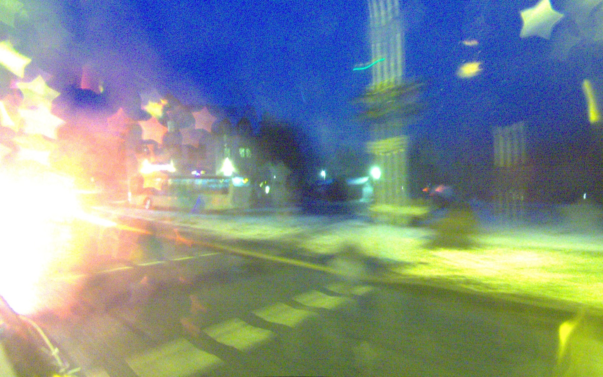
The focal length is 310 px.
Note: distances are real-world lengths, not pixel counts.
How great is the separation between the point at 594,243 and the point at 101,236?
598 inches

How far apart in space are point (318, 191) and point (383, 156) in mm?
43136

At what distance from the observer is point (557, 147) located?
974 inches

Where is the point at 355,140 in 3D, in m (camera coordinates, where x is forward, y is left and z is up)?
(6.20, -1.17, 0.90)

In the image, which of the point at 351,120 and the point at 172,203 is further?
the point at 172,203

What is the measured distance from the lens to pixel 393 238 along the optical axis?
9787 millimetres

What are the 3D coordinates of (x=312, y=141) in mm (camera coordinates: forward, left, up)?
(62358, -3001, 8838)

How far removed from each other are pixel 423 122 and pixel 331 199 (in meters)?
41.9

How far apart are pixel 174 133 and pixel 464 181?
56.5 metres

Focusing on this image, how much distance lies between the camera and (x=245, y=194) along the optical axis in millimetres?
24901

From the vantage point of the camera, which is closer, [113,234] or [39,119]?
[113,234]

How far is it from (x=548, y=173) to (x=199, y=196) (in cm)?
2823

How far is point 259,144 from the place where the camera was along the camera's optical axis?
2890 cm

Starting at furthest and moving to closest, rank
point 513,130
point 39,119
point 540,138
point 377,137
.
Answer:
point 39,119
point 540,138
point 513,130
point 377,137

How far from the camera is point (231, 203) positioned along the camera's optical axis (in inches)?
922

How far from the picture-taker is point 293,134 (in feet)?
97.7

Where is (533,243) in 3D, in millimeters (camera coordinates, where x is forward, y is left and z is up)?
(9272, -7000, -1599)

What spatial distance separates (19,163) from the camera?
7269 centimetres

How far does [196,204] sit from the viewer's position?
25.1 m

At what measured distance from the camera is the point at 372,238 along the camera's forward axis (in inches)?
377

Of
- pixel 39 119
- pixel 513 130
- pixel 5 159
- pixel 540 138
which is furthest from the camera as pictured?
pixel 39 119

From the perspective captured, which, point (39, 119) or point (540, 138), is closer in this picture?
point (540, 138)

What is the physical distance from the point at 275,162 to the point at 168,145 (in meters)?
24.3
